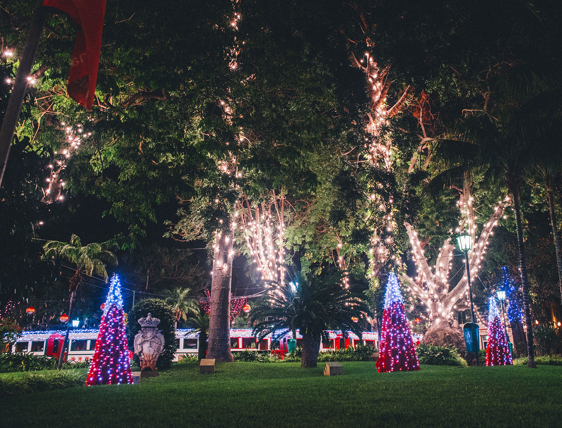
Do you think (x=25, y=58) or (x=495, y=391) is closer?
(x=25, y=58)

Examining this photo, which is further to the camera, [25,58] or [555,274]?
[555,274]

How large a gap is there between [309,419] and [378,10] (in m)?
13.5

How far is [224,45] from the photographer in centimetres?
1027

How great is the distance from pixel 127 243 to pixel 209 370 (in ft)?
17.6

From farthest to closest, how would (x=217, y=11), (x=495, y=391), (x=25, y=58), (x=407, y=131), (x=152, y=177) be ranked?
1. (x=407, y=131)
2. (x=152, y=177)
3. (x=217, y=11)
4. (x=495, y=391)
5. (x=25, y=58)

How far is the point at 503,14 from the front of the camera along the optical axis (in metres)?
13.0

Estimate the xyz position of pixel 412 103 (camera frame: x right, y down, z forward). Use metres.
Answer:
(6.26, -5.25, 18.19)

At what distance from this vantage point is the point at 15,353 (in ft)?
59.2

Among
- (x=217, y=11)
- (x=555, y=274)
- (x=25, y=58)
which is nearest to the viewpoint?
(x=25, y=58)

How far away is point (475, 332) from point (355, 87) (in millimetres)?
11353

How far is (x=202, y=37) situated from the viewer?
9.85 m

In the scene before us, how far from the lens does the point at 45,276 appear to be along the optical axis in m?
7.61

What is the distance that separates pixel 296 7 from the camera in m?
11.6

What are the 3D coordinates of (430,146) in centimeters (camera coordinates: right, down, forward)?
(710, -322, 1819)

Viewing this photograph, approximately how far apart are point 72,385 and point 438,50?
625 inches

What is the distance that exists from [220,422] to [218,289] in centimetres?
1159

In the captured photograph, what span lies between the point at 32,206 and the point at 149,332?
8184 mm

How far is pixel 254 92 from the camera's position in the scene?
11.2m

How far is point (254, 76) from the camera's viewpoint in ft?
37.8

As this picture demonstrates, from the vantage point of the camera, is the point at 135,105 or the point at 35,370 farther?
the point at 35,370

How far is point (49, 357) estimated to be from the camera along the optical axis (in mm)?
21422

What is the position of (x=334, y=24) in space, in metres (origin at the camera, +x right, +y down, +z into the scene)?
(1.81, -6.48, 13.05)
